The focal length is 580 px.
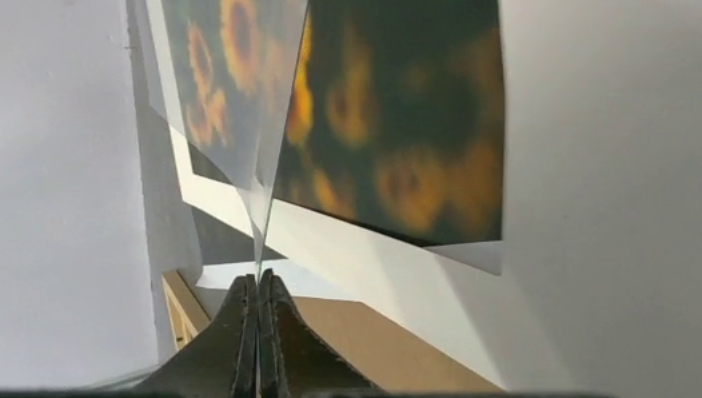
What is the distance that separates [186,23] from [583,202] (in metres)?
0.28

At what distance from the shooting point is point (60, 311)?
81.7 cm

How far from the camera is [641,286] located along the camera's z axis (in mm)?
103

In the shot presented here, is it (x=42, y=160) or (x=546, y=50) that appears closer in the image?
(x=546, y=50)

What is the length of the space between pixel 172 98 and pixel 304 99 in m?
0.23

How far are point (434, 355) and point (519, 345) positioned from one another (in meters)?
0.04

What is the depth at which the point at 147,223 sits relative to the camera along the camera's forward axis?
2.336 feet

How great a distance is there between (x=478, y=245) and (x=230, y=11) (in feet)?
0.58

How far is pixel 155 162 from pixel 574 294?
1.625 feet

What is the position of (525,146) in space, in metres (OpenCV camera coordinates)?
(0.033, -0.010, 0.119)

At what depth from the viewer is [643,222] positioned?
10.0 cm

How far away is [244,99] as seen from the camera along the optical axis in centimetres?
26.4

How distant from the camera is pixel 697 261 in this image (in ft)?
0.31

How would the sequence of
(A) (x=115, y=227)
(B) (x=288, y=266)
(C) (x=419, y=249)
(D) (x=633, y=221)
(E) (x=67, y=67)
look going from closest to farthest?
(D) (x=633, y=221) → (C) (x=419, y=249) → (B) (x=288, y=266) → (E) (x=67, y=67) → (A) (x=115, y=227)

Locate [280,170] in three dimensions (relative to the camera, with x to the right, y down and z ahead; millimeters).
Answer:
(-30, -12, 243)

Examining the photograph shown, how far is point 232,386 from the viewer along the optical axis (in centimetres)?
7.6

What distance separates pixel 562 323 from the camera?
0.12 m

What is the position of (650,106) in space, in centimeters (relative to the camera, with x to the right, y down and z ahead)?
(4.5, -1.4, 9.6)

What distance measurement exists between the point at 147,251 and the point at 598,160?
2.537ft

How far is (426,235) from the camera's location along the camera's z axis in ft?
0.52

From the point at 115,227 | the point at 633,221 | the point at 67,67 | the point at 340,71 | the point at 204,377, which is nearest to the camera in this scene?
the point at 204,377

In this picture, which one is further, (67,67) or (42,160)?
(42,160)

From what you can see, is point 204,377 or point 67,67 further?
point 67,67
